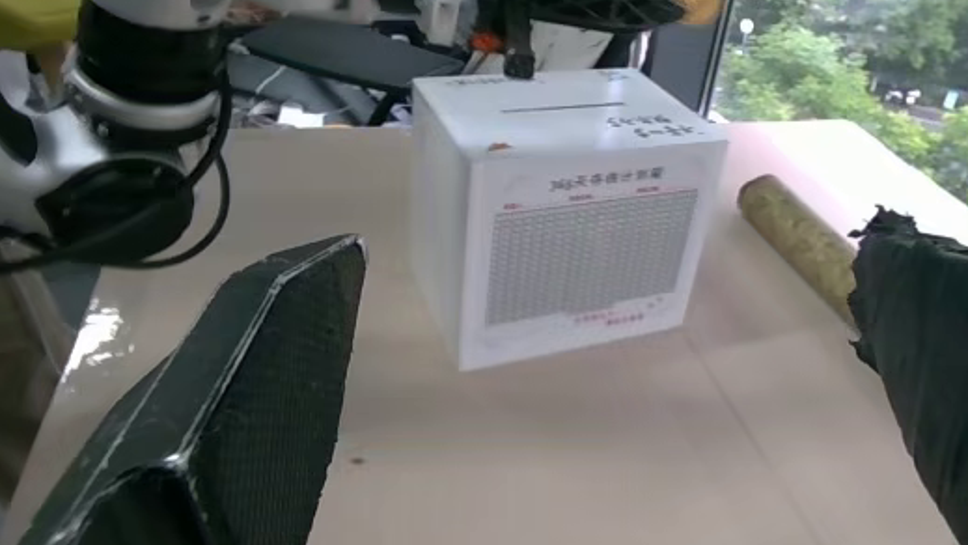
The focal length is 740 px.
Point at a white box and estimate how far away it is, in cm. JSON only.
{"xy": [567, 185], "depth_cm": 40.8}
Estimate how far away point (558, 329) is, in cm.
44.1
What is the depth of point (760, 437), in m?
0.420
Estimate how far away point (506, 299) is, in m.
0.419
